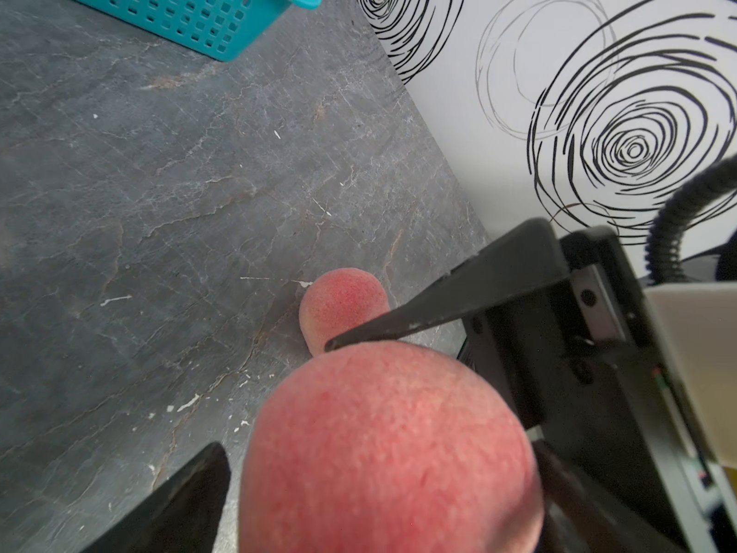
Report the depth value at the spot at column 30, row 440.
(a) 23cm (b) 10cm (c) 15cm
c
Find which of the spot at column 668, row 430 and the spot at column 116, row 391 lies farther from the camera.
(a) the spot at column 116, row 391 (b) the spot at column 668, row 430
a
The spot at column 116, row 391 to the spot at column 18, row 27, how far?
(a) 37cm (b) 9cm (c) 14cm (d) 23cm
d
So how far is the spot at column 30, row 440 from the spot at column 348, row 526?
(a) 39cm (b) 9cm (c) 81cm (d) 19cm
d
